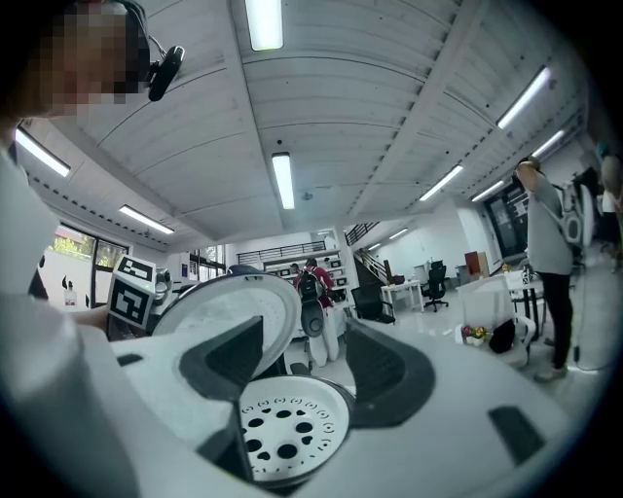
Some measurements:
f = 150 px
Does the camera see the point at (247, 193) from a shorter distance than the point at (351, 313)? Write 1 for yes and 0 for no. 1
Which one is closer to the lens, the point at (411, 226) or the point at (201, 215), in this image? Of the point at (411, 226) and the point at (201, 215), the shallower in depth is the point at (201, 215).
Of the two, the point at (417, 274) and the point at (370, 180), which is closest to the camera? In the comparison between the point at (417, 274) and the point at (370, 180), the closer to the camera is the point at (370, 180).
